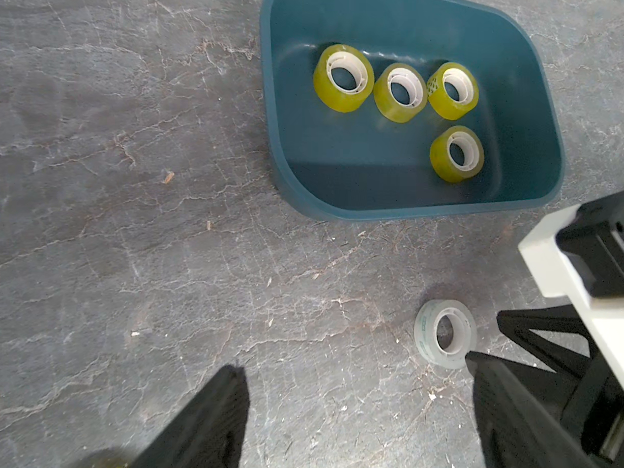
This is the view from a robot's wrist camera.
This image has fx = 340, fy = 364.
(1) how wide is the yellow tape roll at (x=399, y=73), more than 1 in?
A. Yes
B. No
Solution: A.
